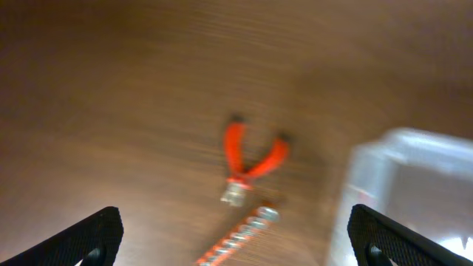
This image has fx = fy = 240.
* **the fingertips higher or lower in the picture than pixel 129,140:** lower
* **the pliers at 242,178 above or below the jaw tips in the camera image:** above
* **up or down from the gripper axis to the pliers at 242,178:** down
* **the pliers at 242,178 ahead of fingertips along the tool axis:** 17.1 centimeters
